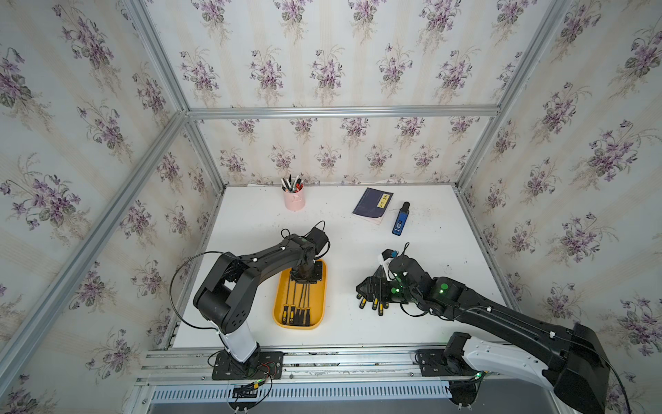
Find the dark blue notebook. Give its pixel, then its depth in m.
(372, 206), 1.131 m
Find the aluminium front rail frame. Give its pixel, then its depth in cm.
(350, 382), 72.9 cm
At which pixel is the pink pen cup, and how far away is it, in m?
(297, 201), 1.068 m
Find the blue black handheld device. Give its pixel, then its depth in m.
(401, 220), 1.040 m
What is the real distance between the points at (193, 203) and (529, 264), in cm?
131.7
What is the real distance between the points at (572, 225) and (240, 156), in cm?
121.8
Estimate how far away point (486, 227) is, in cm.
109.6
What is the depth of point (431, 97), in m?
0.96
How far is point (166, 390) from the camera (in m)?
0.71
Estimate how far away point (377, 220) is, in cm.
107.9
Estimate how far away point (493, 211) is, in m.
1.06
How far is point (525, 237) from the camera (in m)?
0.89
